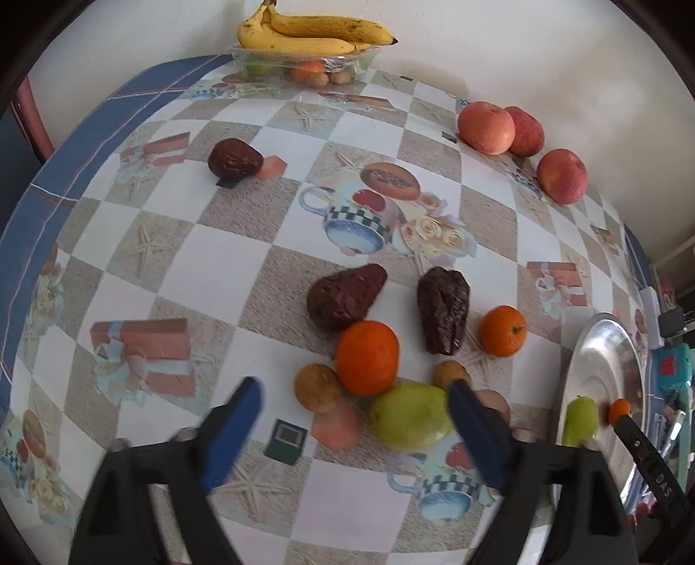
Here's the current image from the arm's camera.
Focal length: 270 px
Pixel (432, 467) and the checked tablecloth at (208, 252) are 8 inches apart.
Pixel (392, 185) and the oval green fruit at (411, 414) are 7 inches apart.
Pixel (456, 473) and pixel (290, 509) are 4 inches apart.
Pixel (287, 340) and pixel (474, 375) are 5 inches apart.
